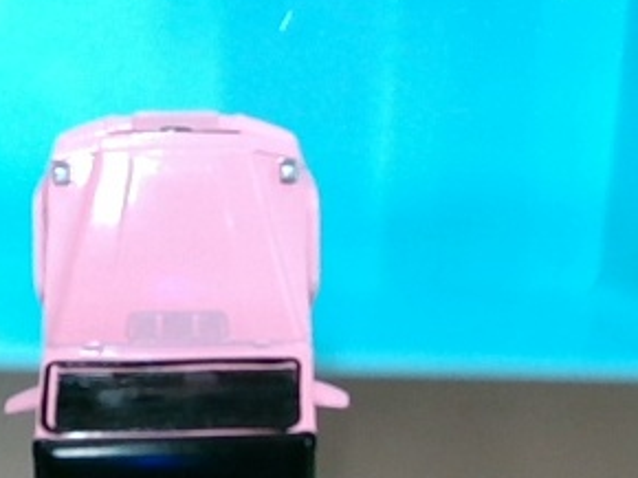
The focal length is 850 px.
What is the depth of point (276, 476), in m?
0.139
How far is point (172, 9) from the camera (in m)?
0.353
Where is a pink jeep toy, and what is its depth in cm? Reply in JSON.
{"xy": [174, 216], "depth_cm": 15.2}
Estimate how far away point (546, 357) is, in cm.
30.0
